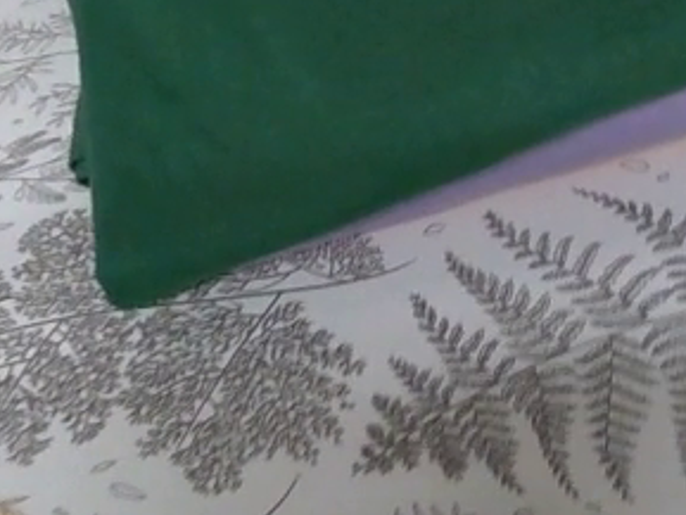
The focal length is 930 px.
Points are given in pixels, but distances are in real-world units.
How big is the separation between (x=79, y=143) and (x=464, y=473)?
0.481 ft

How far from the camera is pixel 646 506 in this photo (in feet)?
0.729

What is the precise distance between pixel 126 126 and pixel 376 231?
7.9 centimetres

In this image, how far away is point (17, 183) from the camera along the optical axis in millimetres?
294

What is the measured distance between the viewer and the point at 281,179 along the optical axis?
0.250m

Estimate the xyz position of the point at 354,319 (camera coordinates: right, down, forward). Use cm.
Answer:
(0.3, 1.7, 25.8)

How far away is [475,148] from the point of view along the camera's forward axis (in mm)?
243

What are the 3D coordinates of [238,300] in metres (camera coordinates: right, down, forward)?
(-0.029, 0.012, 0.263)

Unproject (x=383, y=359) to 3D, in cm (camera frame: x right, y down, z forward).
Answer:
(1.1, 2.7, 24.9)

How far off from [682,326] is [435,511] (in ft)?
0.280

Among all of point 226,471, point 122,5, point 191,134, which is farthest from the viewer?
point 122,5

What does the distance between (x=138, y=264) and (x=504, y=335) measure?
0.325 ft

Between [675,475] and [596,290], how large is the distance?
55mm

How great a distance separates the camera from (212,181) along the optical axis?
252 millimetres

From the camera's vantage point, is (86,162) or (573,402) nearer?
(573,402)

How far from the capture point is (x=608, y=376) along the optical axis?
0.244 metres

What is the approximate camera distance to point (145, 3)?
0.285 m

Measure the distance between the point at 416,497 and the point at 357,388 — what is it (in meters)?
0.033

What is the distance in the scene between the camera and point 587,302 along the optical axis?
0.844 feet

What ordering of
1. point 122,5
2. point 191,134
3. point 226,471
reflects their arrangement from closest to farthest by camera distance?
point 226,471 → point 191,134 → point 122,5

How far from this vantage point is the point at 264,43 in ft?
0.884

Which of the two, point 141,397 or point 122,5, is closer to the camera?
point 141,397
